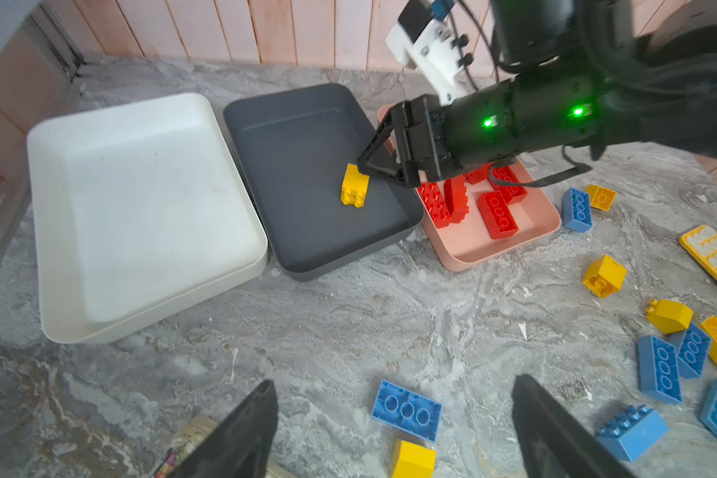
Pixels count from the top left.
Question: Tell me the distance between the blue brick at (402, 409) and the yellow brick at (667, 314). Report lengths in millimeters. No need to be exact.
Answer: 371

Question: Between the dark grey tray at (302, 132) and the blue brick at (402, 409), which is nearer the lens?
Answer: blue brick

